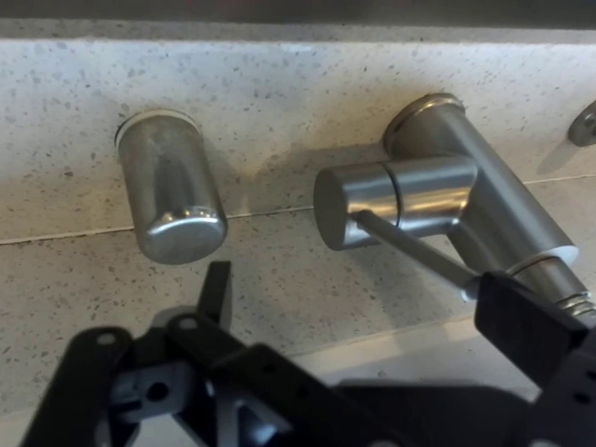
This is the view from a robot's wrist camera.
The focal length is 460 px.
Prompt: Point to the lever, then give the depth in inches.
Response: (x=415, y=251), 7.4 inches

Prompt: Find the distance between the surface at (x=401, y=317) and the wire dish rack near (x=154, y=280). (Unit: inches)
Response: wire dish rack not found

Prompt: Find the distance between the knob near (x=362, y=202) and the camera. (Unit: inches)
Response: 9.0

